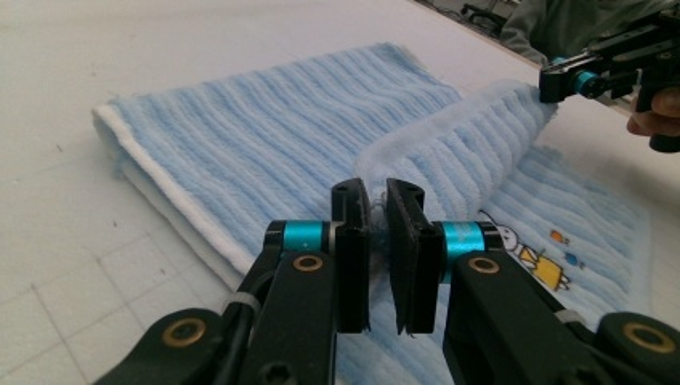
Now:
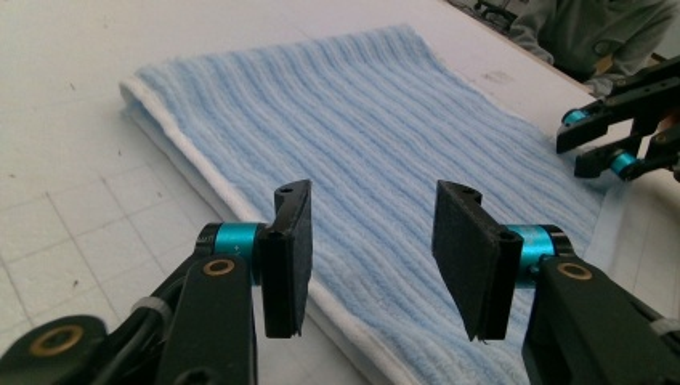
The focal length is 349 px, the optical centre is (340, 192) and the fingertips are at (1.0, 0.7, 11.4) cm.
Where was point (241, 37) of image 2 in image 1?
[230, 66]
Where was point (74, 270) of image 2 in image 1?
[66, 383]
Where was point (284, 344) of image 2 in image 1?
out of view
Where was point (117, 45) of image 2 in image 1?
[107, 94]
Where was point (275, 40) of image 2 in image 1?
[261, 66]
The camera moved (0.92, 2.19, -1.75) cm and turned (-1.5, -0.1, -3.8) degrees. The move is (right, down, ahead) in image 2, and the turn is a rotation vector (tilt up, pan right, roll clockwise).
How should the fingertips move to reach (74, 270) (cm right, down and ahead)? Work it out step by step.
In image 1: (66, 383)
Lens distortion: small
Without the rotation = (66, 383) rotated by (1.5, 0.1, 3.8) degrees = (59, 353)
Disparity in y = 353 − 270 = 83 px
Pixels from centre = 353 − 192 = 161 px
Depth = (focal length × move down − pixels from centre × move ahead) ÷ disparity = (349 × 2.19 − 161 × (-1.75)) ÷ 83 = (764.31 − (-281.75)) ÷ 83 = 1046.06 ÷ 83 = 12.6 cm
Right of the camera = (x − centre x) × depth ÷ focal length = (74 − 340) × 12.6 ÷ 349 = -9.6 cm
Down from the camera = (y − centre y) × depth ÷ focal length = (270 − 192) × 12.6 ÷ 349 = 2.8 cm
From the fingertips = (right, down, depth) − fingertips = (-9.6, 2.8, 12.6) − (1.0, 0.7, 11.4) = (-10.6, 2.1, 1.2) cm
Between the fingers? no
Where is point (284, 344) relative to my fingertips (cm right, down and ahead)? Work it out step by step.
In image 1: out of view, so can't triangulate
Depth by eye ≈ 12.9 cm
Right of the camera = (x − centre x) × depth ÷ focal length = (284 − 340) × 12.9 ÷ 349 = -2.1 cm
Down from the camera = (y − centre y) × depth ÷ focal length = (344 − 192) × 12.9 ÷ 349 = 5.6 cm
From the fingertips = (right, down, depth) − fingertips = (-2.1, 5.6, 12.9) − (1.0, 0.7, 11.4) = (-3.1, 4.9, 1.5) cm
Between the fingers? no
